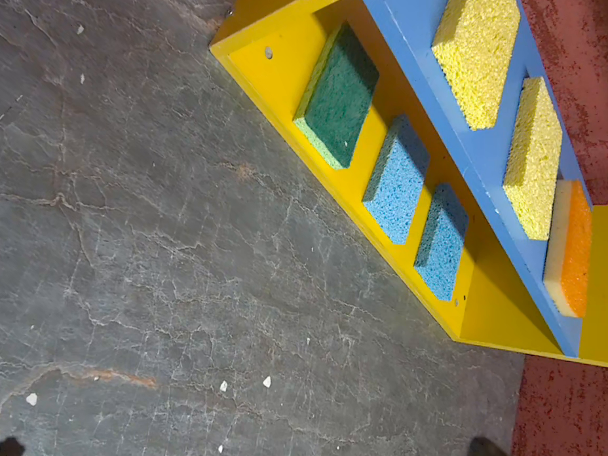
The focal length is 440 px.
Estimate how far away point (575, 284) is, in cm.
43.9
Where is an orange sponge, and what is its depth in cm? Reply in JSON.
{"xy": [565, 277], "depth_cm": 42.6}
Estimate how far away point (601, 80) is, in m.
0.567
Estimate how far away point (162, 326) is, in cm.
31.3
